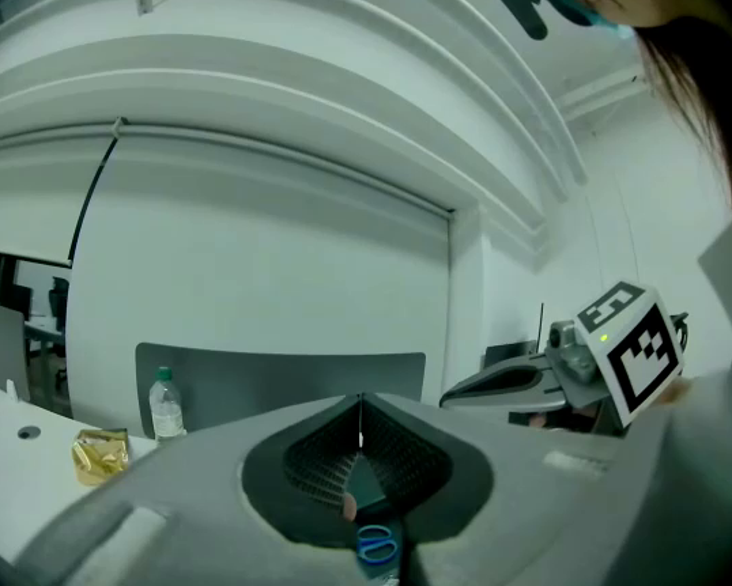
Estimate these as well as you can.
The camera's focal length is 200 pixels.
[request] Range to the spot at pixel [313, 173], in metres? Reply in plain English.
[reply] Along the camera's viewing axis, the spot at pixel [313, 173] is 0.820m out.
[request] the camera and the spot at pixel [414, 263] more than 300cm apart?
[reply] No
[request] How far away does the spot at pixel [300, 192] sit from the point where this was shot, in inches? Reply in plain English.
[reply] From where the picture was taken, the spot at pixel [300, 192] is about 31.0in away.
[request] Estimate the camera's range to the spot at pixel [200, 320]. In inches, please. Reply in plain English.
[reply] The depth of the spot at pixel [200, 320] is 23.2in.
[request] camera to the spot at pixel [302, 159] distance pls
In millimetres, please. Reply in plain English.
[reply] The distance from the camera to the spot at pixel [302, 159] is 776mm.
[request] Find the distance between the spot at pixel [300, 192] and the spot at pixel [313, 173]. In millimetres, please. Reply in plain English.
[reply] The distance of the spot at pixel [300, 192] from the spot at pixel [313, 173] is about 122mm.
